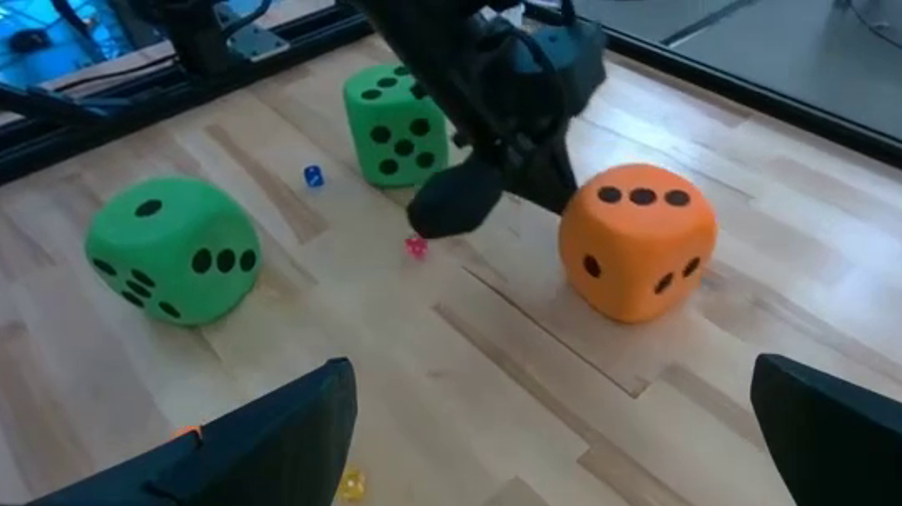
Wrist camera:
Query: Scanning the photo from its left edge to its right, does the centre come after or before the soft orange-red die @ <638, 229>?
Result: before
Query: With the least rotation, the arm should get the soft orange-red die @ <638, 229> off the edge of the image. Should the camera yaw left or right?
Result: left
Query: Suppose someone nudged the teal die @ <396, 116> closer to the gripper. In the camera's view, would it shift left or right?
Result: right
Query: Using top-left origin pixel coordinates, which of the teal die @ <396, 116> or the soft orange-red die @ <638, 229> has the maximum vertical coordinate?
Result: the soft orange-red die
